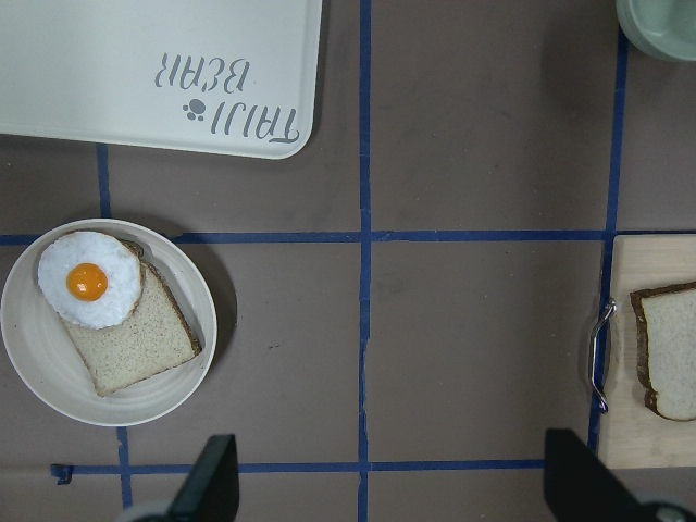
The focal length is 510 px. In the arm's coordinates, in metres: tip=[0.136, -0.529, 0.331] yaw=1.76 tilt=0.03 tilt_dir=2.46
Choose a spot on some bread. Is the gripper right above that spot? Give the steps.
Bread: at (666, 310)
Going straight down, the gripper lands at: (356, 288)
Offset right in the image ~ 0.293 m
Offset up in the image ~ -0.026 m
Image right, in the arm's axes = (cos(yaw), sin(yaw)) = (cos(1.76), sin(1.76)) = (-0.188, 0.982)
Image up, in the arm's axes = (-sin(yaw), cos(yaw)) = (-0.982, -0.188)
Move = offset right * image right + offset up * image up = 0.293 * (-0.188, 0.982) + (-0.026) * (-0.982, -0.188) = (-0.030, 0.293) m
Goal = tip + move = (0.136, -0.529) + (-0.030, 0.293) = (0.106, -0.236) m
Distance to move = sqrt((-0.030)**2 + 0.293**2) = 0.295 m
Lined up (within 0.02 m)? 0.295 >= 0.02, so no
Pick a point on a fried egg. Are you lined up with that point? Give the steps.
Fried egg: at (90, 277)
Going straight down, the gripper lands at: (356, 288)
Offset right in the image ~ -0.238 m
Offset up in the image ~ 0.022 m
Image right, in the arm's axes = (cos(yaw), sin(yaw)) = (cos(1.76), sin(1.76)) = (-0.188, 0.982)
Image up, in the arm's axes = (-sin(yaw), cos(yaw)) = (-0.982, -0.188)
Move = offset right * image right + offset up * image up = -0.238 * (-0.188, 0.982) + 0.022 * (-0.982, -0.188) = (0.023, -0.238) m
Goal = tip + move = (0.136, -0.529) + (0.023, -0.238) = (0.159, -0.767) m
Distance to move = sqrt(0.023**2 + (-0.238)**2) = 0.239 m
Lined up (within 0.02 m)? 0.239 >= 0.02, so no
